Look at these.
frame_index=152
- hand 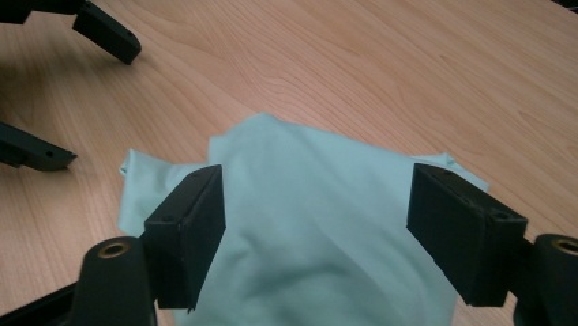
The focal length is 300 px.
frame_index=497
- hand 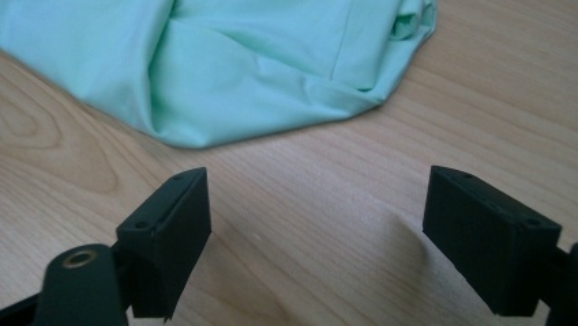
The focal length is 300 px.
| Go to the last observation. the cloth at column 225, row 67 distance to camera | 13.2 cm |
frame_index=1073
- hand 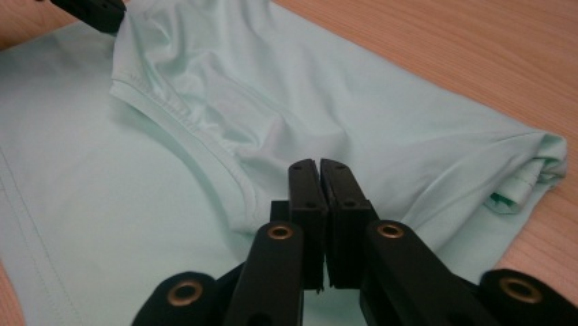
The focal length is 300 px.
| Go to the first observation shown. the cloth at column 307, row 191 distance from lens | 17.4 cm |
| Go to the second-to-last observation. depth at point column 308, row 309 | 9.5 cm |
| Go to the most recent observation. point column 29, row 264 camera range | 15.0 cm |
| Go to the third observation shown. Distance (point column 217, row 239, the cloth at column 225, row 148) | 5.4 cm |
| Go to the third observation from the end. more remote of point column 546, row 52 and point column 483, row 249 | Point column 546, row 52 |
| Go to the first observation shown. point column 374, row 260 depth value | 15.6 cm |
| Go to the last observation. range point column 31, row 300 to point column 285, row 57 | 20.5 cm |
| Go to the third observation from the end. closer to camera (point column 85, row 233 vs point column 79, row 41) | Point column 85, row 233 |
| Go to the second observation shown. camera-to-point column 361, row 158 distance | 12.3 cm |
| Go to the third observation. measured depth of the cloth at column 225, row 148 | 17.7 cm |
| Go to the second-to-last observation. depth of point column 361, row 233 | 10.8 cm |
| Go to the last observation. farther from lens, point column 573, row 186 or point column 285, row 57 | Point column 285, row 57 |
